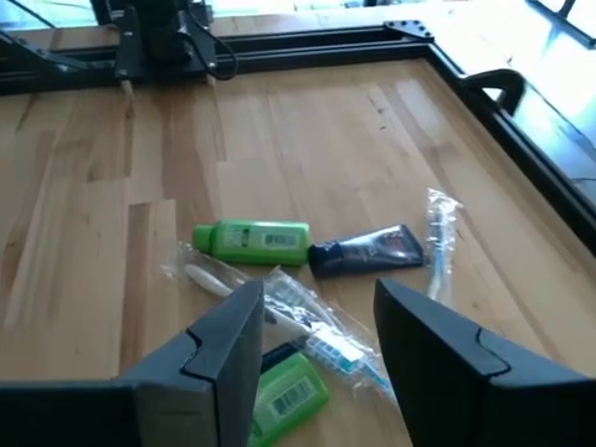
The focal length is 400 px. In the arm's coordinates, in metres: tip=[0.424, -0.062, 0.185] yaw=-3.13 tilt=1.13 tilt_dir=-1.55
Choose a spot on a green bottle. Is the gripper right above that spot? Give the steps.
Green bottle: at (251, 240)
Spot straight below the gripper: below the image
Error right in the image ~ -0.042 m
Error up in the image ~ 0.154 m
Image right, in the arm's axes = (cos(yaw), sin(yaw)) = (cos(-3.13), sin(-3.13)) = (-1.000, -0.012)
Image up, in the arm's axes = (-sin(yaw), cos(yaw)) = (0.012, -1.000)
Move = error right * image right + error up * image up = -0.042 * (-1.000, -0.012) + 0.154 * (0.012, -1.000) = (0.044, -0.153) m
New position = tip + move = (0.424, -0.062) + (0.044, -0.153) = (0.468, -0.215) m
Length of the move = sqrt(0.044**2 + (-0.153)**2) = 0.159 m
Lined up (within 0.02 m)? 0.159 >= 0.02, so no
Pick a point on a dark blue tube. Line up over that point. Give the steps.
Dark blue tube: at (369, 252)
Spot straight below the gripper: below the image
Error right in the image ~ 0.055 m
Error up in the image ~ 0.149 m
Image right, in the arm's axes = (cos(yaw), sin(yaw)) = (cos(-3.13), sin(-3.13)) = (-1.000, -0.012)
Image up, in the arm's axes = (-sin(yaw), cos(yaw)) = (0.012, -1.000)
Move = error right * image right + error up * image up = 0.055 * (-1.000, -0.012) + 0.149 * (0.012, -1.000) = (-0.053, -0.150) m
New position = tip + move = (0.424, -0.062) + (-0.053, -0.150) = (0.371, -0.212) m
Length of the move = sqrt((-0.053)**2 + (-0.150)**2) = 0.159 m
Lined up to begin with (within 0.02 m)? 0.159 >= 0.02, so no
